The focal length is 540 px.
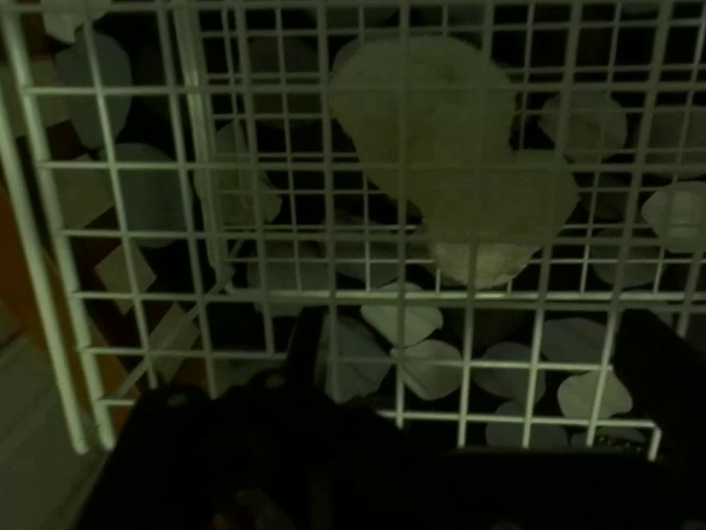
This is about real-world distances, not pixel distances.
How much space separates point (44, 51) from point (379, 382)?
50.6cm

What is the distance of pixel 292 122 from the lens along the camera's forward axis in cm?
53.5

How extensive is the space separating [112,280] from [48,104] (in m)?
0.187

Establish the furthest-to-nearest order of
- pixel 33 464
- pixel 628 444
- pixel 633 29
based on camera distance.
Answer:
1. pixel 33 464
2. pixel 628 444
3. pixel 633 29

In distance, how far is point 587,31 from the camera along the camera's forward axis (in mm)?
472

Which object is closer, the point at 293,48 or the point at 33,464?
the point at 293,48

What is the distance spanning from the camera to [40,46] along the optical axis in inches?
21.75

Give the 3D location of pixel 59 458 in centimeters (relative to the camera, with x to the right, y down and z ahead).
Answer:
(-71.5, 47.4, 133.9)

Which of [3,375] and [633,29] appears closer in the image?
[633,29]

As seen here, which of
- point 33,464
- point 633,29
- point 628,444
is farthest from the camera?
point 33,464

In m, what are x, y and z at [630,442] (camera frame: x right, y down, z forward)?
(0.340, 0.217, 0.650)

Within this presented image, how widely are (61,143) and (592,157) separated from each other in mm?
531

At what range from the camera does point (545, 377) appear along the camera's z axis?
631 millimetres

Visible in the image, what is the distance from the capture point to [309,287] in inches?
23.79

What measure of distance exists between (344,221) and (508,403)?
0.303 metres

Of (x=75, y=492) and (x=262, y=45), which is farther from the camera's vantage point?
(x=75, y=492)

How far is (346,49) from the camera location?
50.0 cm

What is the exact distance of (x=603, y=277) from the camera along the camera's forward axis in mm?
571

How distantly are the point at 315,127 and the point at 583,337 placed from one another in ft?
1.241

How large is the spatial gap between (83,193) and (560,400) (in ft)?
1.912

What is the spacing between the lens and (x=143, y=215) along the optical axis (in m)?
0.591

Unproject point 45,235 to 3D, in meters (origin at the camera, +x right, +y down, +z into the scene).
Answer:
(-0.266, -0.026, 0.477)

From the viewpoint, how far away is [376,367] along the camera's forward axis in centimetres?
64.5
